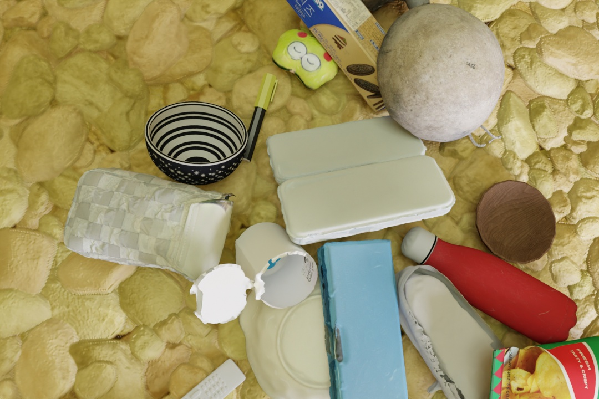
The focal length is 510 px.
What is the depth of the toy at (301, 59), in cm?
70.3
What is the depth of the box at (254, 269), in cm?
59.5
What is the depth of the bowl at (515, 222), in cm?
70.3
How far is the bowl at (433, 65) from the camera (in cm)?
63.8
